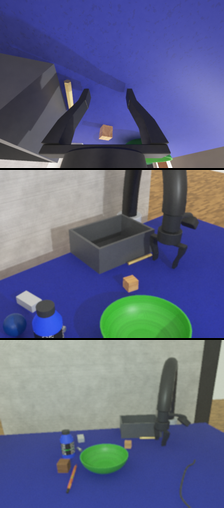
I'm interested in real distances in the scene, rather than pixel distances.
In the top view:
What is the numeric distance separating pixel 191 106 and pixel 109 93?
0.486ft

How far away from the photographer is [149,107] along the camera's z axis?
0.151 meters

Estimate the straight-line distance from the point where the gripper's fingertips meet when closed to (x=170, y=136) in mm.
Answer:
275

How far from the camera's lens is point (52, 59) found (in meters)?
0.094

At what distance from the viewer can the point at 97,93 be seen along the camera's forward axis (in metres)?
0.130

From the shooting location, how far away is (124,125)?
0.210 m

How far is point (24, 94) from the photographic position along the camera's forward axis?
2.63 inches

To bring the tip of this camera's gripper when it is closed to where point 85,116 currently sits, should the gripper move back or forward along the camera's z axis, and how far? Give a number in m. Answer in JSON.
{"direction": "forward", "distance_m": 0.062}

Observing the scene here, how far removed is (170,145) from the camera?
327mm

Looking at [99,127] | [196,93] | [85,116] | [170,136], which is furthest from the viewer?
[170,136]

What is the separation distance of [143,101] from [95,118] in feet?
0.375

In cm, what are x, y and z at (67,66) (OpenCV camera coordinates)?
(-5.3, -2.2, 9.9)

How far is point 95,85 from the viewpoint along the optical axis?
118 millimetres

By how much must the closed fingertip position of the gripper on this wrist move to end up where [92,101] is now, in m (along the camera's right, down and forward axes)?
(-0.029, 0.016, 0.024)

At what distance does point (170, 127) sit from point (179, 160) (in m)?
0.782

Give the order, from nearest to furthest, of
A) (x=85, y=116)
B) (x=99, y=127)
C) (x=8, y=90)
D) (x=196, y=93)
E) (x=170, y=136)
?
(x=8, y=90) < (x=196, y=93) < (x=85, y=116) < (x=99, y=127) < (x=170, y=136)

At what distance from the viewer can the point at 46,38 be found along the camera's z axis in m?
0.079

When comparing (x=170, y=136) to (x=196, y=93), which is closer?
(x=196, y=93)

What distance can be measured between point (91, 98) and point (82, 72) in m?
0.053

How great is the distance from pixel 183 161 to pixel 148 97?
90.3 cm

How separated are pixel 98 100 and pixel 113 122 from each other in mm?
89

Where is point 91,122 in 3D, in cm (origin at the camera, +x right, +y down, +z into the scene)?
(-5.2, 9.3, 20.1)

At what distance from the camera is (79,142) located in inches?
13.02

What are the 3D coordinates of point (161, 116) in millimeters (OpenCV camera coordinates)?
(103, 67, 171)

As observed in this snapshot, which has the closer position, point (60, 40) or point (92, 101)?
point (60, 40)

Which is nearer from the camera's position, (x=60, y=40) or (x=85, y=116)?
(x=60, y=40)

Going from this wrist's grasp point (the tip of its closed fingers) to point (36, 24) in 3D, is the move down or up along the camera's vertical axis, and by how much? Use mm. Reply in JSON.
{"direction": "up", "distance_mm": 66}
